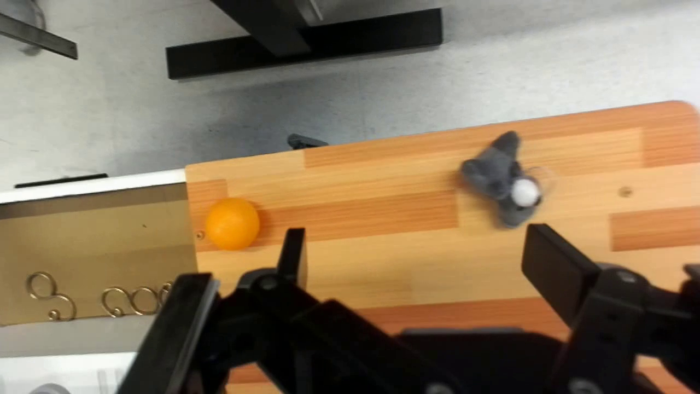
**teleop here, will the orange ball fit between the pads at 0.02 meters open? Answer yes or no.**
no

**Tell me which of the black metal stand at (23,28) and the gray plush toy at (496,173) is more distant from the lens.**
the black metal stand

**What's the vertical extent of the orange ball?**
0.021 meters

